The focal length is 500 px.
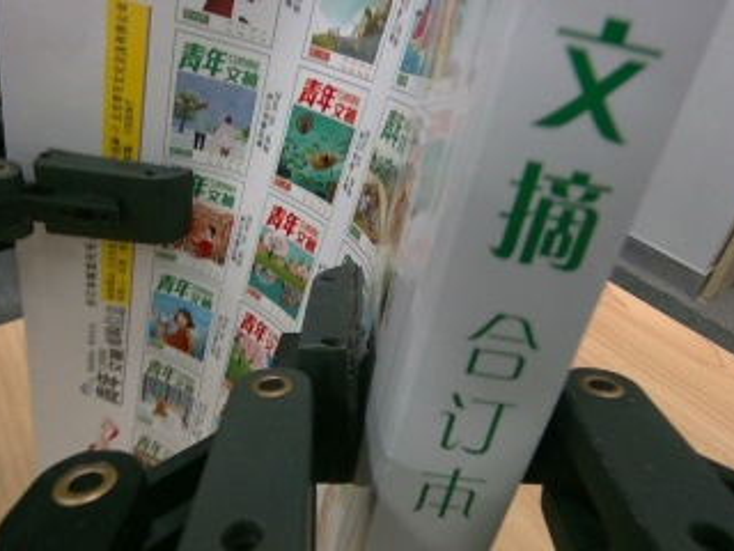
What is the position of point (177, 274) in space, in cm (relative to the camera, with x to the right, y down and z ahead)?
(-6.2, 0.0, 16.4)

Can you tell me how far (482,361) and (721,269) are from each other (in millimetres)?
1505

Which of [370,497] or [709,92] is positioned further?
[709,92]

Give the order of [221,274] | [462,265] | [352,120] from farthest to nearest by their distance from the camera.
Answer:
[221,274]
[352,120]
[462,265]

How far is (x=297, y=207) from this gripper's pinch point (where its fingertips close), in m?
0.049

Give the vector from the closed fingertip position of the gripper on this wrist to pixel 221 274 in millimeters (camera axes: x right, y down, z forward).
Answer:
(-55, -7, 47)

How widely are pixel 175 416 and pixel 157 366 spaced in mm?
21

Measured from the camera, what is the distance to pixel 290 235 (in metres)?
0.145

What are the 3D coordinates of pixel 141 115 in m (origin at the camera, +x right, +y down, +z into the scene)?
(-0.066, -0.046, 0.144)

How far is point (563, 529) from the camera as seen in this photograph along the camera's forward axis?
0.070 meters

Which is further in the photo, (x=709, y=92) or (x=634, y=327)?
(x=709, y=92)

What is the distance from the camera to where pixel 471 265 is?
50 mm

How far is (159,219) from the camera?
0.475 feet

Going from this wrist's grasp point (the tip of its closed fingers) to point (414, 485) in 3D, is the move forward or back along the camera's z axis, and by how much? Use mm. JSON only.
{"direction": "back", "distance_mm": 50}

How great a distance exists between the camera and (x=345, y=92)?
133 mm

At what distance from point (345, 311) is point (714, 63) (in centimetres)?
140.6

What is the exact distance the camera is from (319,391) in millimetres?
75

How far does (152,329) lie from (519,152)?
158 mm

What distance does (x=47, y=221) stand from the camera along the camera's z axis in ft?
0.451

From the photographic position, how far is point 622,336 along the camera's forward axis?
1.123 ft

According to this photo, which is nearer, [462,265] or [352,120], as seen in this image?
[462,265]

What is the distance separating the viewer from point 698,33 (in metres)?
0.041

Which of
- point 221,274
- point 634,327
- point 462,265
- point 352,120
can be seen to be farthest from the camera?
point 634,327

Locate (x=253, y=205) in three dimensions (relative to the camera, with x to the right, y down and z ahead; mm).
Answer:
(-34, -21, 148)

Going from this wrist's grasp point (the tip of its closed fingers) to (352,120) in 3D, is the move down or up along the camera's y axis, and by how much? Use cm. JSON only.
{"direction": "up", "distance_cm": 4.8}

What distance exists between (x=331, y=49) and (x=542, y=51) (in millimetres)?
103

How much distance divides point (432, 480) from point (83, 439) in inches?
7.16
